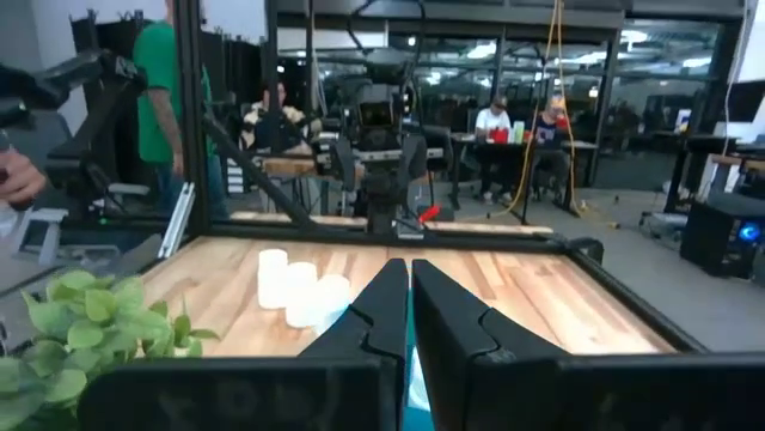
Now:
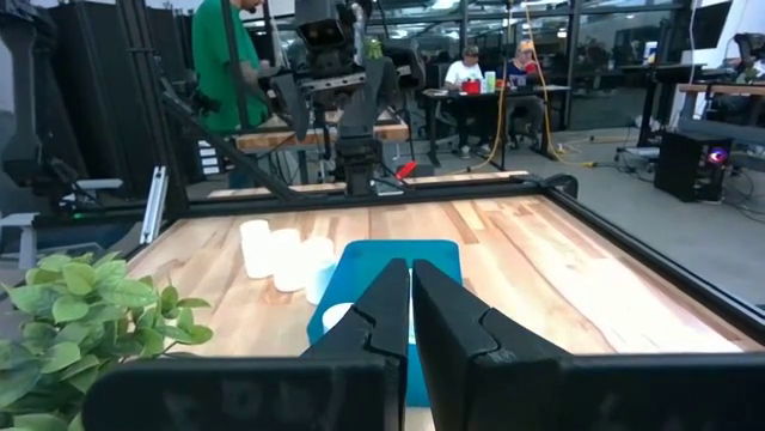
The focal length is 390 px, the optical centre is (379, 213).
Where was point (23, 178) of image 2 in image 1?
[60, 180]
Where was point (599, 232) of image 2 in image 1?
[624, 304]
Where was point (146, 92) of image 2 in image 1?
[187, 112]
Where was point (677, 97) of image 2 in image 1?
[708, 167]
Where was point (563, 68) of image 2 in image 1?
[592, 126]
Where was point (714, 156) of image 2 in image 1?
[745, 232]
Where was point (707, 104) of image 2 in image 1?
[739, 178]
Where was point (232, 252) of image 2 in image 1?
[247, 277]
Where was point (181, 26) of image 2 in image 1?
[227, 51]
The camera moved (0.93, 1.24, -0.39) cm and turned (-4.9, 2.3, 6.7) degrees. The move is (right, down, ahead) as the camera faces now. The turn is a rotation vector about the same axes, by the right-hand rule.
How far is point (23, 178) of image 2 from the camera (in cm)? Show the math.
In image 1: (60, 180)
Lens distortion: small
With the camera's turn undone = (60, 180) rotated by (4.9, -2.3, -6.7) degrees = (27, 185)
Shift in y = 185 - 178 = 7 px, too small to triangulate
Depth by eye ≈ 72.2 cm
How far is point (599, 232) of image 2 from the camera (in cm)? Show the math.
In image 1: (624, 304)
Lens distortion: small
With the camera's turn undone = (624, 304) rotated by (4.9, -2.3, -6.7) degrees = (606, 241)
Shift in y = 241 - 232 = 9 px, too small to triangulate
Depth by eye ≈ 59.5 cm
